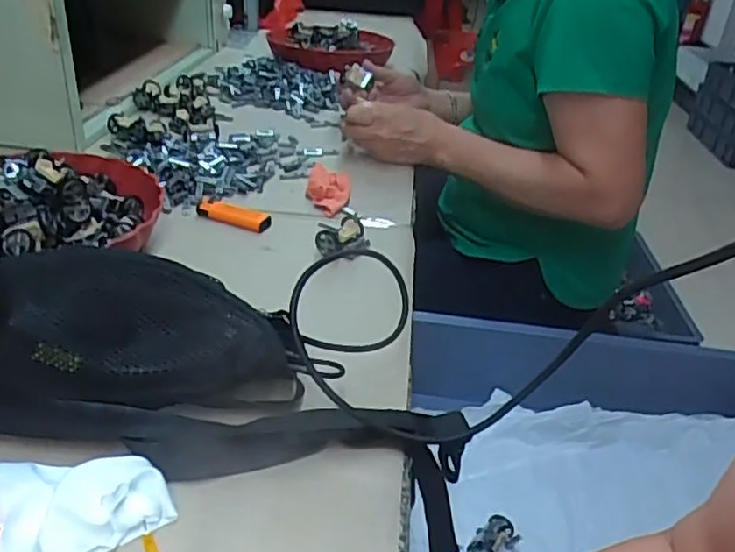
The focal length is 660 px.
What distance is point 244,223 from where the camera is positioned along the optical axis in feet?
2.291

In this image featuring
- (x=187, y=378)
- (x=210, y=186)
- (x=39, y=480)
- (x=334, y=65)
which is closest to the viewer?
(x=39, y=480)

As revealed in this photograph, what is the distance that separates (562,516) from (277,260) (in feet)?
1.408

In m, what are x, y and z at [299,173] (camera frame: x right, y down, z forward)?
(-0.086, -0.129, 0.835)

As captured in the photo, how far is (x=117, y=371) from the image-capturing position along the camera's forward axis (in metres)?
0.413

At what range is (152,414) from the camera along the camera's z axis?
42.1 cm

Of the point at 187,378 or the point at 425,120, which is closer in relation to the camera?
the point at 187,378

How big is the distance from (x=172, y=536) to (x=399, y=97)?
2.589 ft

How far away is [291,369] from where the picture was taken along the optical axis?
0.453m

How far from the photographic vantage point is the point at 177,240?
709mm

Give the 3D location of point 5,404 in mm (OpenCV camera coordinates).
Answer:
(-229, 81, 413)

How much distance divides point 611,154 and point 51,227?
0.590 metres

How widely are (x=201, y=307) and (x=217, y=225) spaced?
0.896 feet

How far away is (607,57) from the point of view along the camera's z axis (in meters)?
0.728

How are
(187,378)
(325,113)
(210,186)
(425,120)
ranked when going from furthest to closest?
(325,113) > (425,120) > (210,186) > (187,378)

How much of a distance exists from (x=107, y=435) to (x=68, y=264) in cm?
11.6

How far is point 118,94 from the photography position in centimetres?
102.4

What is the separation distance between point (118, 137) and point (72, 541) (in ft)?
2.193

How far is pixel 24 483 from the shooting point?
37.6 centimetres

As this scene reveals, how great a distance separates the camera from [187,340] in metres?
0.431

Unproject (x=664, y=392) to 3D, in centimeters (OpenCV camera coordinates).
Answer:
(36.8, 14.5, 82.3)

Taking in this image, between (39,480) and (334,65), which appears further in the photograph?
(334,65)

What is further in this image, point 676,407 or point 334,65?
point 334,65
